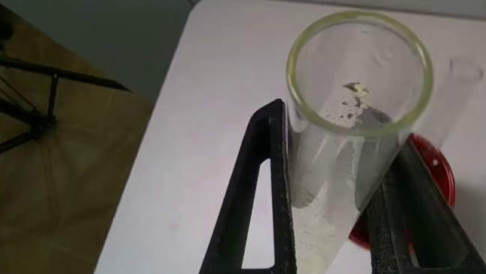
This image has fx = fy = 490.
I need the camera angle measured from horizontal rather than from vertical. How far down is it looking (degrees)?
62
